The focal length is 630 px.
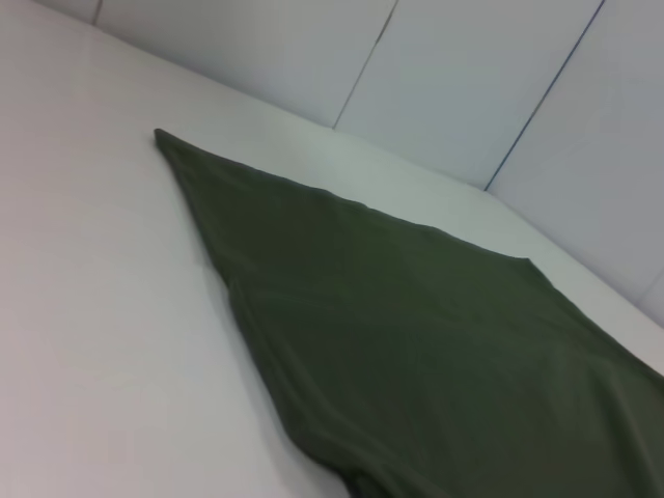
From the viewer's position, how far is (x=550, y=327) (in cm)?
65.3

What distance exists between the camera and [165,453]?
24.6 centimetres

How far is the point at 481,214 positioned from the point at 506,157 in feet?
0.95

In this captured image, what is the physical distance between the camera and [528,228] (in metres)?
1.13

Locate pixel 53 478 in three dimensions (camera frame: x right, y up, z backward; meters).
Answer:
(-0.090, -0.075, -0.213)

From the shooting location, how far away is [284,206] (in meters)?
0.58

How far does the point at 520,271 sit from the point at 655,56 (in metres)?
0.54

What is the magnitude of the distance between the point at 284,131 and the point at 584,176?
0.58m

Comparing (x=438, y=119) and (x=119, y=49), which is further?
(x=438, y=119)

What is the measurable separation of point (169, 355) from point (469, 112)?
979mm

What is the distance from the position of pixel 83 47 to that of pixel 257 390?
0.58 metres

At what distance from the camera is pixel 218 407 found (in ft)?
0.94

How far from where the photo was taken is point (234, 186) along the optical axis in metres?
0.56

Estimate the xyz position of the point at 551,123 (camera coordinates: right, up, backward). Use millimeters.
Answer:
(427, 245, -1202)

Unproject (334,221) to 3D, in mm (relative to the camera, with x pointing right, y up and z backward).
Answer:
(9, 31, -608)

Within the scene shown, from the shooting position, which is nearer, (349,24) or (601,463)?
(601,463)

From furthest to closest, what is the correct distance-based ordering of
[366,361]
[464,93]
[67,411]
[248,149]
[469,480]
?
[464,93] → [248,149] → [366,361] → [469,480] → [67,411]

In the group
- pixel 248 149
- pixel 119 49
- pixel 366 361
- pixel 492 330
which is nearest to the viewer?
pixel 366 361

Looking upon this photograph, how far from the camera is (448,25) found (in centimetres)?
105.0

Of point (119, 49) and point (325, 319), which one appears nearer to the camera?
point (325, 319)

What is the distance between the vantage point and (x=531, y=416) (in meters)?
0.44

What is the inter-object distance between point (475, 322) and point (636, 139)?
26.95 inches

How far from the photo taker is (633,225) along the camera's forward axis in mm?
1037
